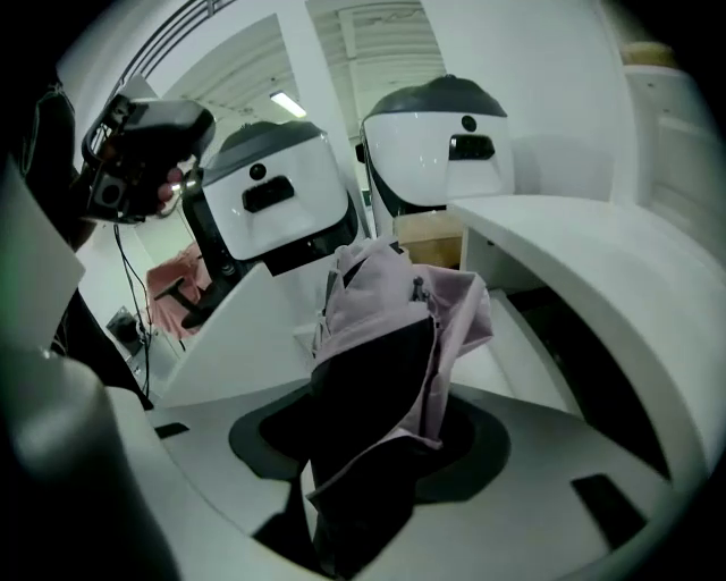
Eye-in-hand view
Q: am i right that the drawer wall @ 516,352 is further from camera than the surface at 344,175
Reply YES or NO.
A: NO
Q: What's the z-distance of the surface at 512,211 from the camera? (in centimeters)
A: 12.1 centimeters
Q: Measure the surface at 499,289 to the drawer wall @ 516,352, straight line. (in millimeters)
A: 97 millimeters
